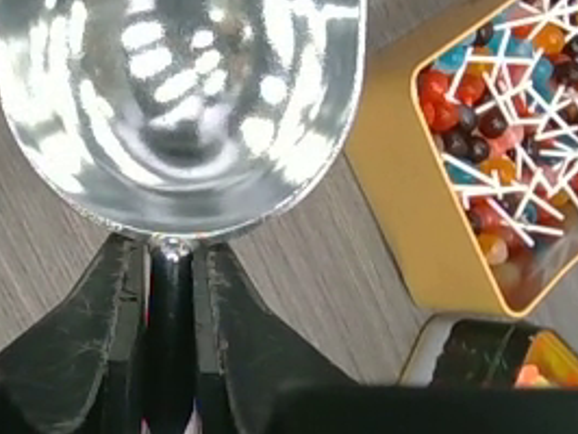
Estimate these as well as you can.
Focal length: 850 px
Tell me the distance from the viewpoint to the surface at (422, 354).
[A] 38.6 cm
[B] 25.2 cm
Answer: [A] 38.6 cm
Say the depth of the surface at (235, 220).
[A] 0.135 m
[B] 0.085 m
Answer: [A] 0.135 m
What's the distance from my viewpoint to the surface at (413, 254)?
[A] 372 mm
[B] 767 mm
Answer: [A] 372 mm
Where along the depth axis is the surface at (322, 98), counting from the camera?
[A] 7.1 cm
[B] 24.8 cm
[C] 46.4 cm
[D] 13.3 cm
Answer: [D] 13.3 cm
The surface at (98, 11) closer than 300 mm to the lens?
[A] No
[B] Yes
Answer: [B] Yes
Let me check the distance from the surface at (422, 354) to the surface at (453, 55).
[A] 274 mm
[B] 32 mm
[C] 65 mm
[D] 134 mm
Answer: [D] 134 mm
